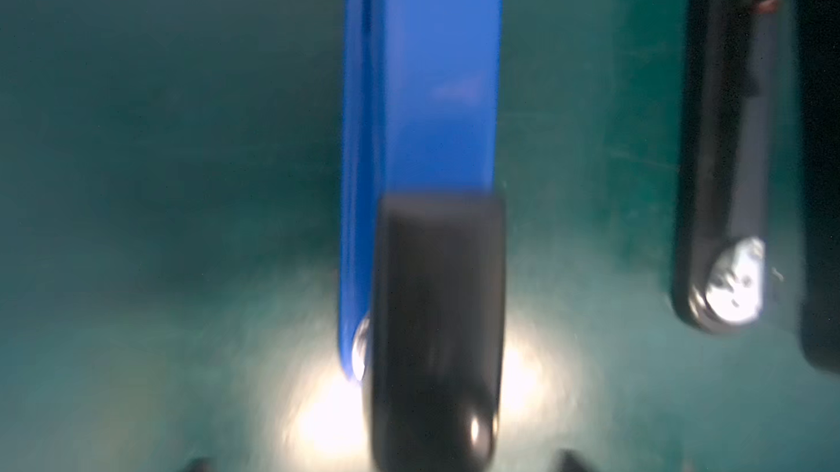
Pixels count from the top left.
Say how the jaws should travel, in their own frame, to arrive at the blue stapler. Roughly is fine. 1 cm to the right, 5 cm up and 0 cm forward
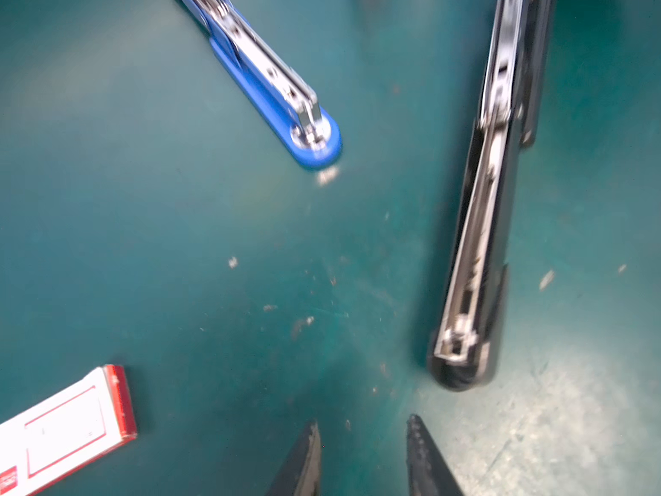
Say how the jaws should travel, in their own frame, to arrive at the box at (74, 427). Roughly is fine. 15 cm to the left, 5 cm down and 3 cm forward
